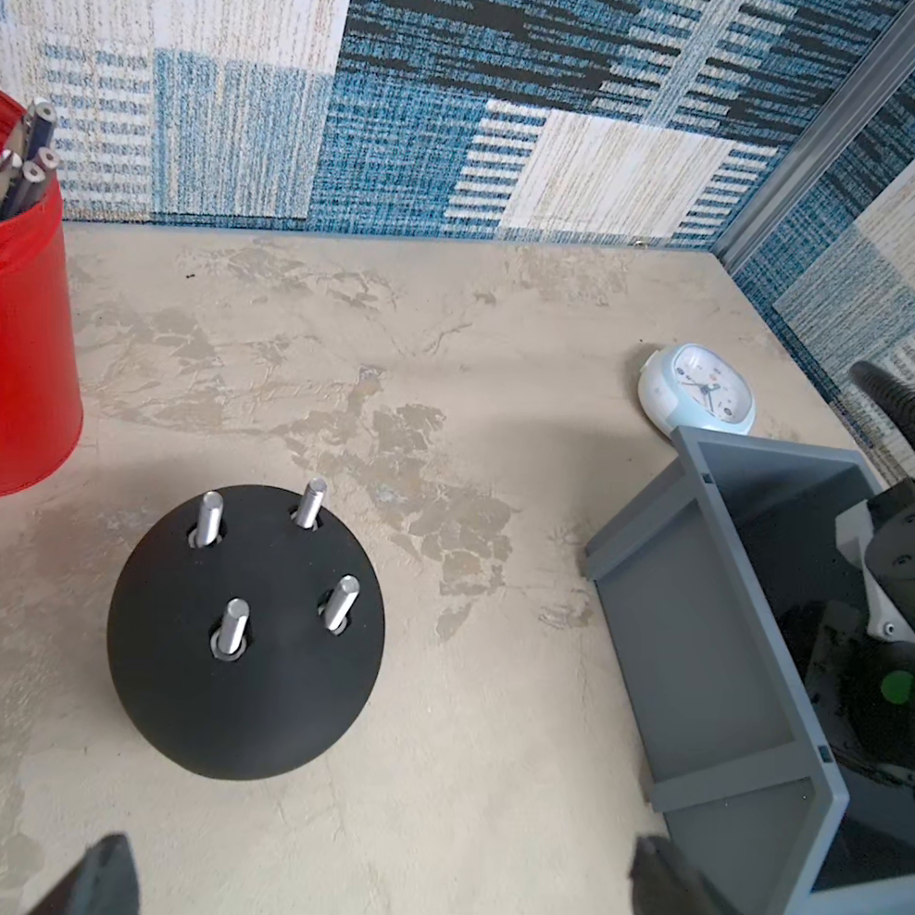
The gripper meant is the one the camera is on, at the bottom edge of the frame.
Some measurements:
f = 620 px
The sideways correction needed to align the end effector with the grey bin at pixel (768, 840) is 183 mm to the right.
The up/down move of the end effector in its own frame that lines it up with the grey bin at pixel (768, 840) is 178 mm down.
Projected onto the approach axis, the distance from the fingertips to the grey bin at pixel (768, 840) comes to 140 mm.
